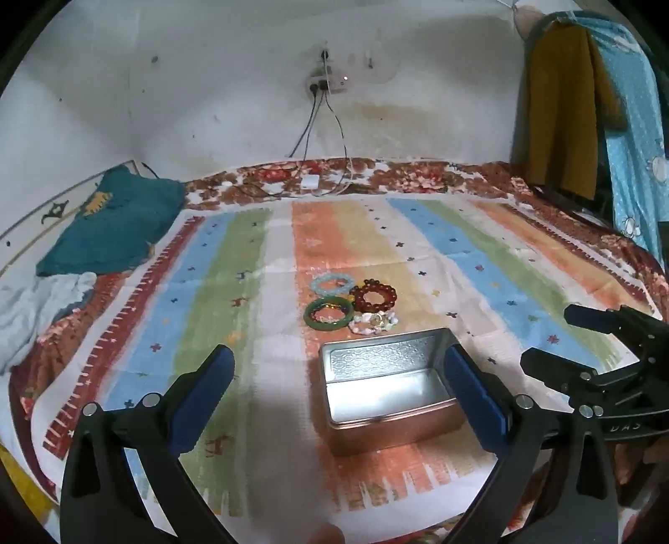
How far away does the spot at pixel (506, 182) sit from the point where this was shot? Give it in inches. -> In this image, the depth of the spot at pixel (506, 182) is roughly 40.6 in.
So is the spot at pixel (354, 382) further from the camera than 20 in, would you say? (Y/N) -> N
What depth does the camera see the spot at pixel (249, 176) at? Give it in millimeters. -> Seen from the camera, the spot at pixel (249, 176) lies at a depth of 1018 mm.
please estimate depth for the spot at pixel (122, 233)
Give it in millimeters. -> Measured from the camera, the spot at pixel (122, 233) is 504 mm away.
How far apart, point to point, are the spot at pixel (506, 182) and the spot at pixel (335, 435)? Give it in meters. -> Taking depth into account, the spot at pixel (506, 182) and the spot at pixel (335, 435) are 1.341 m apart.
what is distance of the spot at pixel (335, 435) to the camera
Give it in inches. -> From where the picture was taken, the spot at pixel (335, 435) is about 7.0 in away.
